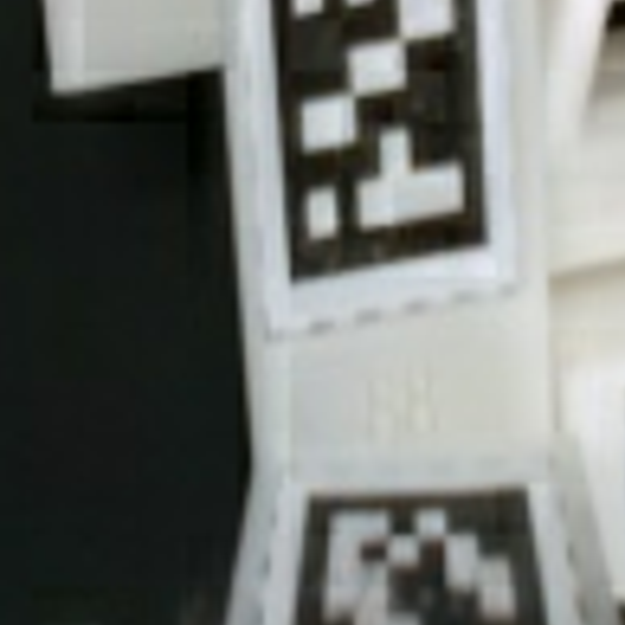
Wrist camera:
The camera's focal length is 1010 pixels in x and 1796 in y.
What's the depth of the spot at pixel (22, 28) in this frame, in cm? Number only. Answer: 19.6
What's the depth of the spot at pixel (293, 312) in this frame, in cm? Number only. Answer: 9.6
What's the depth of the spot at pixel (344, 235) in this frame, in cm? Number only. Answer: 9.5
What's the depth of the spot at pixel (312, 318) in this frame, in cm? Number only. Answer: 9.6
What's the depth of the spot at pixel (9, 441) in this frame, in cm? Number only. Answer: 21.1
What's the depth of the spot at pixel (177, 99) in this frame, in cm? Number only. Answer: 19.7
